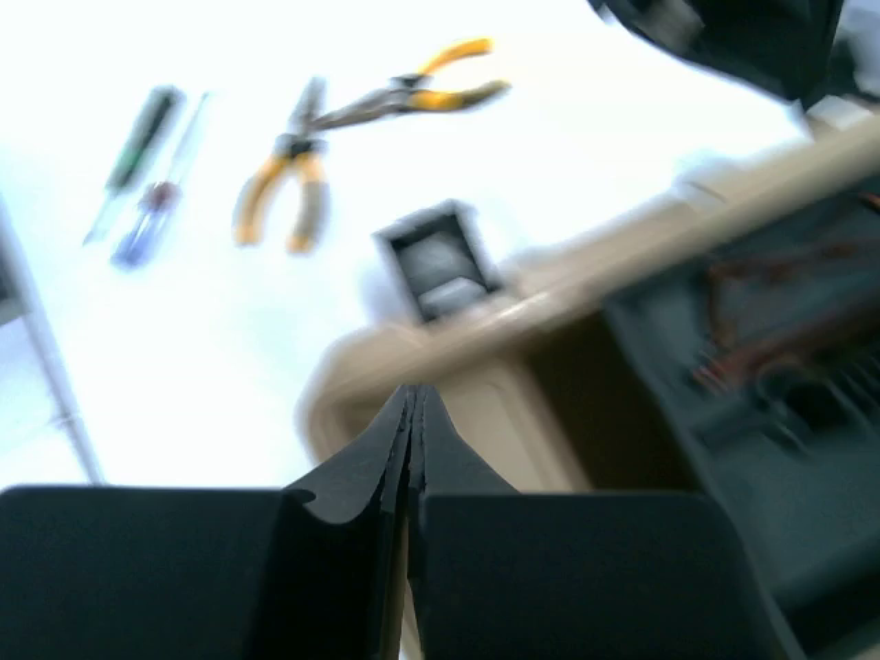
In the camera's view, should the gripper head left or right to get from the green screwdriver @ (x=138, y=145) to the pliers @ (x=296, y=145)?
Right.
From the camera's view, to sweep the pliers @ (x=296, y=145) away from the gripper, do you sweep to the left?
Yes.
For a grab at the centre of this view, which way should the robot correct to get the green screwdriver @ (x=138, y=145), right or left?
Left.
